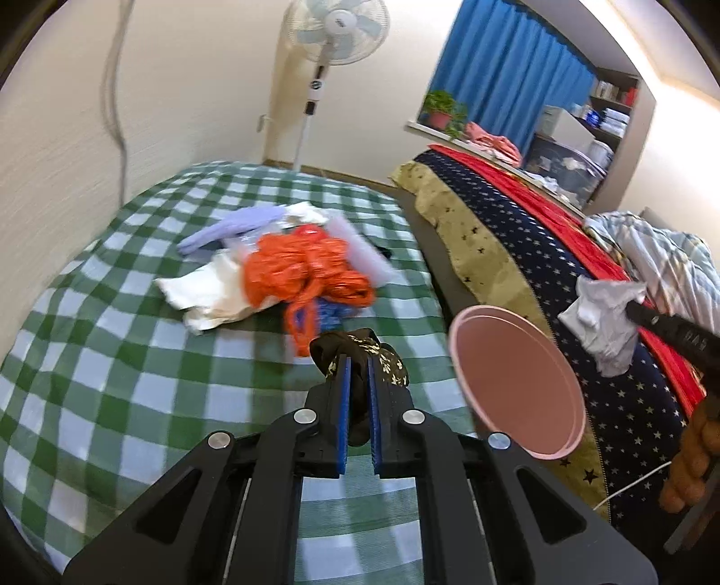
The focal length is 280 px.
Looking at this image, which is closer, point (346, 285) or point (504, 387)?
point (346, 285)

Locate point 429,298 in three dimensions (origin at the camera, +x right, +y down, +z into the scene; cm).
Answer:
(8.5, 0.5, 33.6)

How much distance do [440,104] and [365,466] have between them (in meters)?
1.91

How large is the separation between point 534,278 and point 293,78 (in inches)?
58.01

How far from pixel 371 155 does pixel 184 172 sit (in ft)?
4.09

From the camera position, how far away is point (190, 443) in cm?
14.2

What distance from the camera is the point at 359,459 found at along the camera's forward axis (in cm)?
17.4

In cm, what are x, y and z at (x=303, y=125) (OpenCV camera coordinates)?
(-27.6, -81.0, 113.8)

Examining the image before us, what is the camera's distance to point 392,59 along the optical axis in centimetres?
108.8

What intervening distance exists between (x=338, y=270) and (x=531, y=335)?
1.146 feet

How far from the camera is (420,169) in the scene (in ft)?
3.38

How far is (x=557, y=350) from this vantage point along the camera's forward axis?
1.204 feet

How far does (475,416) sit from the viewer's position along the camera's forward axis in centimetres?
24.0

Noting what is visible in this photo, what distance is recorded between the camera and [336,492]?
0.493ft

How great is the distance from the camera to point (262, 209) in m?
0.35

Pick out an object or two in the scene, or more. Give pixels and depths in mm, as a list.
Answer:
- pink bin (518,383): 415 mm
- green checked table (135,360): 164 mm
- orange plastic bag (306,269): 229 mm

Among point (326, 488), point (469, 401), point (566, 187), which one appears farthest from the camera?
point (566, 187)

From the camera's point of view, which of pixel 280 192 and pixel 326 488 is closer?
pixel 326 488
